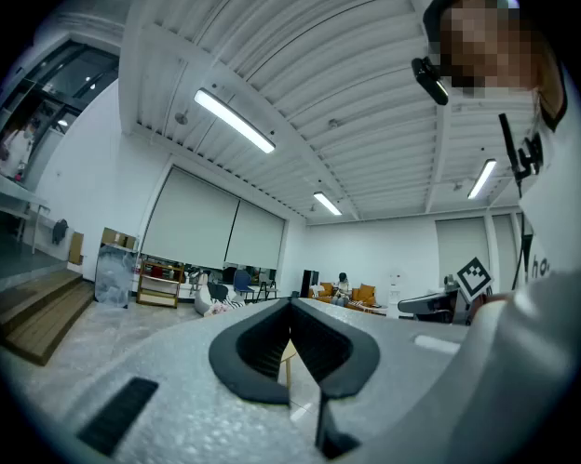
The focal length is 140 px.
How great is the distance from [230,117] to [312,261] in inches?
177.51

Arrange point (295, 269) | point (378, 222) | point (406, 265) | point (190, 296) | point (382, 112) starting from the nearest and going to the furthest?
point (382, 112) < point (190, 296) < point (406, 265) < point (378, 222) < point (295, 269)

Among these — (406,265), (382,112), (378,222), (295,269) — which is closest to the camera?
(382,112)

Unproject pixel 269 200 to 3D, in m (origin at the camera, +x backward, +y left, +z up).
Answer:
(-3.906, 0.600, 0.909)

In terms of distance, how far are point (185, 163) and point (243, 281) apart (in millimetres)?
2908

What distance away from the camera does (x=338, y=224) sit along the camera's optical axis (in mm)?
4591

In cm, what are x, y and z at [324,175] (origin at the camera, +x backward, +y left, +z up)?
(-236.1, -61.2, 101.9)

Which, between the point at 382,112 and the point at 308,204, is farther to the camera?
the point at 308,204

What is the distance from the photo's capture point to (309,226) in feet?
17.48

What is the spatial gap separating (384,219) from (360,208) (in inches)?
31.73

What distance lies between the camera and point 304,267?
4.97 metres

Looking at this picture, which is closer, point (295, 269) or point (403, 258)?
point (403, 258)

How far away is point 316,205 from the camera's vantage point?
356.2 cm

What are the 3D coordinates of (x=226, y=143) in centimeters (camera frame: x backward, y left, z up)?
(-208.9, 112.9, 156.5)

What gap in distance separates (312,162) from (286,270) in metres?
3.29

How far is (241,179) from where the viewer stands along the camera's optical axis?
3213mm

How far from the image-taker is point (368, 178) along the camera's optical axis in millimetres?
2476

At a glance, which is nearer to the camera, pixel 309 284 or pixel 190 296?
pixel 190 296

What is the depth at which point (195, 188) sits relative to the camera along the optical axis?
2634mm

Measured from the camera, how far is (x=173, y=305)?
1807 mm

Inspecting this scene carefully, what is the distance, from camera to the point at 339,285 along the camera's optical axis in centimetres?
334.0

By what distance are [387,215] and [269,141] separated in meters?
3.60

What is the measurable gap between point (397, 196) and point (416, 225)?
3.662 ft
